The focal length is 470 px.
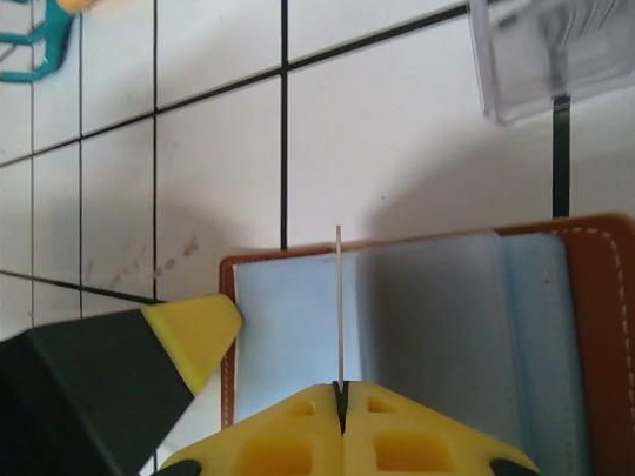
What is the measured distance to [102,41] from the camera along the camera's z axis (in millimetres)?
292

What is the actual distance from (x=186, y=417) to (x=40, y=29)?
307 mm

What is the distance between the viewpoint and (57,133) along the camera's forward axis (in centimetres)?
34.6

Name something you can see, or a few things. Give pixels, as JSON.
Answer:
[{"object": "clear rack", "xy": [546, 71]}, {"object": "card", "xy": [339, 306]}]

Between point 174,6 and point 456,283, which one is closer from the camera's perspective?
point 456,283

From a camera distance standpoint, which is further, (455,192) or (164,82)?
(164,82)

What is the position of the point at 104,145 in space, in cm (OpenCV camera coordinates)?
(-13.2, -5.8, 29.1)

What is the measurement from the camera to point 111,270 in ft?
0.934

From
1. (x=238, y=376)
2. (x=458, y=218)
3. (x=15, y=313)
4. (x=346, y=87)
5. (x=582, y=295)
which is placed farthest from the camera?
(x=15, y=313)

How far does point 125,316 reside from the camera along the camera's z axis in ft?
0.515

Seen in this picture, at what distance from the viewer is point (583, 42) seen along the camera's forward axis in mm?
108

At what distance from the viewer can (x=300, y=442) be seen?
70 millimetres

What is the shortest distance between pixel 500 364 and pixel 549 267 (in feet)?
0.084

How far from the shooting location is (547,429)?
105mm

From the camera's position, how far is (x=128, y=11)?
0.879 ft

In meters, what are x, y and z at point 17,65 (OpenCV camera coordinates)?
(-0.262, -0.151, 0.411)

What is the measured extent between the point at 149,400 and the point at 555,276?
0.423 ft
